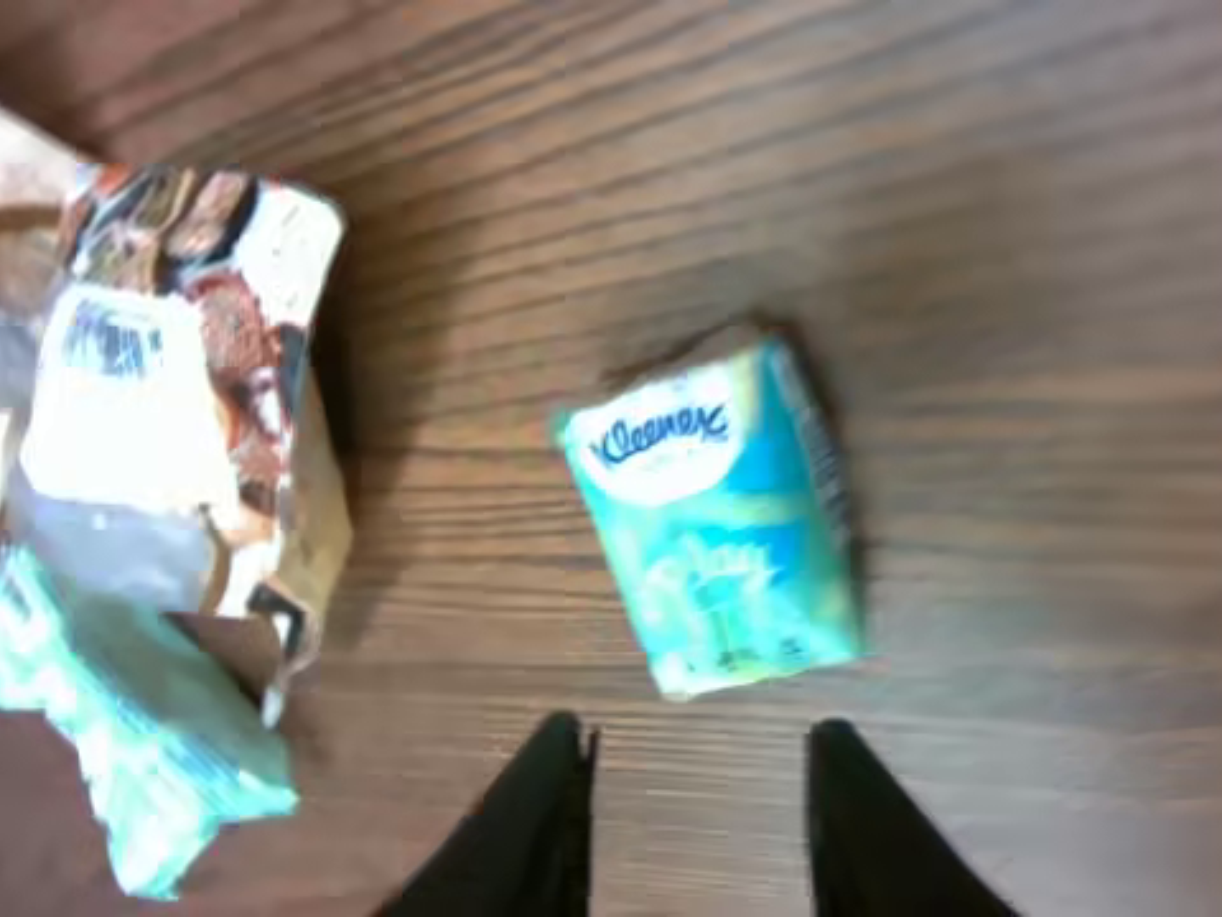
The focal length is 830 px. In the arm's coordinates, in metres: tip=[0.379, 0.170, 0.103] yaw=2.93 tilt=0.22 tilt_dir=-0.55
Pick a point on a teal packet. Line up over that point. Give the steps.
Teal packet: pixel (703, 457)
Where the gripper would land: (808, 480)
Gap right in the image ≈ -0.021 m
Gap up in the image ≈ 0.006 m
Image right, in the arm's axes = (cos(yaw), sin(yaw)) = (cos(2.93), sin(2.93)) = (-0.978, 0.210)
Image up, in the arm's axes = (-sin(yaw), cos(yaw)) = (-0.210, -0.978)
Move = gap right × image right + gap up × image up = -0.021 × (-0.978, 0.210) + 0.006 × (-0.210, -0.978) = (0.019, -0.010) m
Target = tip + move = (0.379, 0.170) + (0.019, -0.010) = (0.398, 0.160) m
Length of the move = √(0.019² + (-0.010)²) = 0.021 m
Lined up before moving (within 0.02 m)? 0.021 ≥ 0.02, so no
